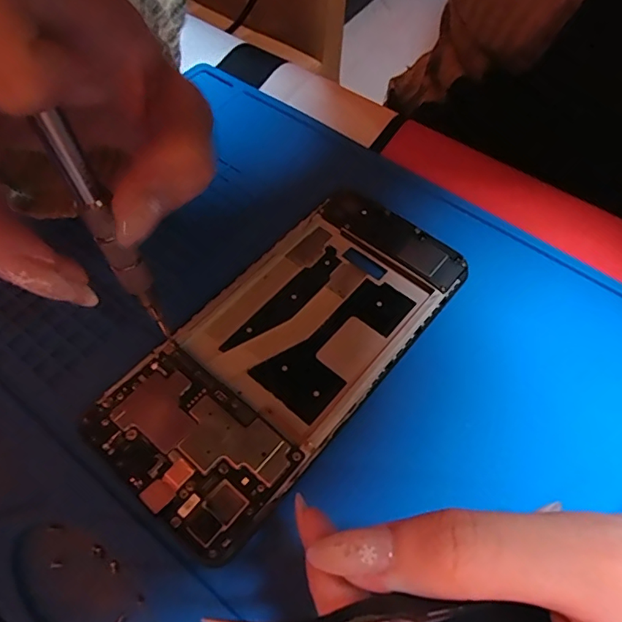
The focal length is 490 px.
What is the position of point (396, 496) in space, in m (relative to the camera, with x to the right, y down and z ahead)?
(0.028, 0.062, 0.164)

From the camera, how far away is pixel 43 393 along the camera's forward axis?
0.596 feet

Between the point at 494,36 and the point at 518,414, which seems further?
the point at 494,36

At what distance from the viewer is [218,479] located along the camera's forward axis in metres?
0.16

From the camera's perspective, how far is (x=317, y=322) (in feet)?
0.64

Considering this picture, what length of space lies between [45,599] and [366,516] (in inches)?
3.94

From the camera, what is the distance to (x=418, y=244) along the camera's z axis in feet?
0.68

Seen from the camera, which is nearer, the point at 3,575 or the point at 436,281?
the point at 3,575

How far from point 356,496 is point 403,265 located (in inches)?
3.68

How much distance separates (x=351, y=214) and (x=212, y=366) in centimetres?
9.1

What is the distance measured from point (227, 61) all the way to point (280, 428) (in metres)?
0.23

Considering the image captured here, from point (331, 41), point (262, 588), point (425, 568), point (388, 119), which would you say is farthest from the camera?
point (331, 41)

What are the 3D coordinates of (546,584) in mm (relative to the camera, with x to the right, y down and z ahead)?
(46, 54, 97)

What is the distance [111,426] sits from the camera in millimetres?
168

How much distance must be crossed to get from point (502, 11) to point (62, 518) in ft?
0.98

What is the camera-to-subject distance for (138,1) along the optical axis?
0.656ft

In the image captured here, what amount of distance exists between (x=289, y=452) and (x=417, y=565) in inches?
2.76

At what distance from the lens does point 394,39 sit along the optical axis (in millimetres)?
1731

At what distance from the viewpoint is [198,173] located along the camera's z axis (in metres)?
0.14

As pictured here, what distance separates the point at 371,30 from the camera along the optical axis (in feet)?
5.63

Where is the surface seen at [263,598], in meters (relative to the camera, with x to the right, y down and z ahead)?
(-0.014, 0.086, 0.147)

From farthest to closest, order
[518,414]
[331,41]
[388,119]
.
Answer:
[331,41] → [388,119] → [518,414]
